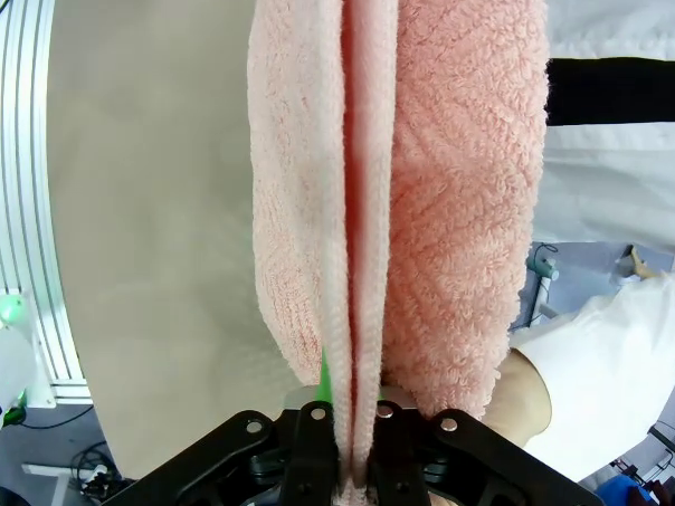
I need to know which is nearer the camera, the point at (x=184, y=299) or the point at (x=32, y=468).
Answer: the point at (x=184, y=299)
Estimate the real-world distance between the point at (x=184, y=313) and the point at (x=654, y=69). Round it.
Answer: 25 inches
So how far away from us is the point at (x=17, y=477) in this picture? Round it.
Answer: 54 inches
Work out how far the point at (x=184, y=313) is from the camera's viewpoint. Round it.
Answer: 20 inches
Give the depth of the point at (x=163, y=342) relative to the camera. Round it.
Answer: 20 inches
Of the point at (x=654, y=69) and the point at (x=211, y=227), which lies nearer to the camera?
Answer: the point at (x=654, y=69)
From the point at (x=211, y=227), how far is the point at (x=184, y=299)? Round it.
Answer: 4 inches
